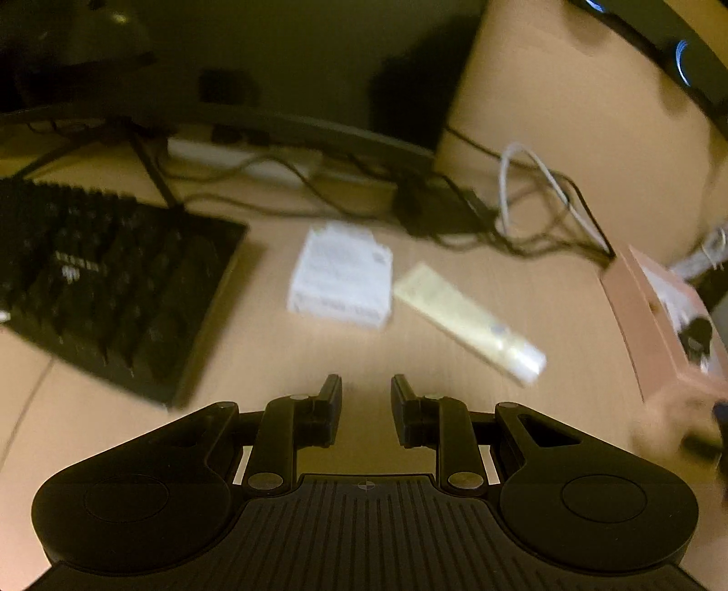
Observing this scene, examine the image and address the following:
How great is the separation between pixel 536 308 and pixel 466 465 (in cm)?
27.6

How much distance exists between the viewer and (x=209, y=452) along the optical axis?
65mm

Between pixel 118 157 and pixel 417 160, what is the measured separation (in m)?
0.338

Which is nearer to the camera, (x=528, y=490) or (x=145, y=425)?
(x=528, y=490)

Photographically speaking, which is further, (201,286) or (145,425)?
(201,286)

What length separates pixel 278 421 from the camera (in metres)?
0.083

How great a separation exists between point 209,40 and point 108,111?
113 mm

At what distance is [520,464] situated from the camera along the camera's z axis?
0.214 feet

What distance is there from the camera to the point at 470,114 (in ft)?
1.031

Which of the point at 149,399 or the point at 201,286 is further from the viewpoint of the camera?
the point at 201,286

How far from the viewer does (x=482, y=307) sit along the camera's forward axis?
0.911 feet

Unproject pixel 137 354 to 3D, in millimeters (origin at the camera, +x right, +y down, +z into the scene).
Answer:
(-114, 27, 140)

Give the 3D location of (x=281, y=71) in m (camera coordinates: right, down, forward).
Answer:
(-0.055, -0.152, 0.182)

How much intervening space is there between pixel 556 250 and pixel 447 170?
181mm

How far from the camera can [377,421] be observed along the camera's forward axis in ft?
0.609

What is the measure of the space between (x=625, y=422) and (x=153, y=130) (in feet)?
1.934

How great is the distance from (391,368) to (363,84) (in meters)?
0.186

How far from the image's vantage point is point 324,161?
1.175ft

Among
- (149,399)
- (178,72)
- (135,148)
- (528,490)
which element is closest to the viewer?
(528,490)

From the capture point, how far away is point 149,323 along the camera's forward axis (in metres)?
0.151

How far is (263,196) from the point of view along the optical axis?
307 mm

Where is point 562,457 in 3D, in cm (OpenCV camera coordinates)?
(4.5, 3.5, 6.1)

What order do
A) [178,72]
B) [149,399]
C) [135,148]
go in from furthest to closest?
1. [135,148]
2. [178,72]
3. [149,399]
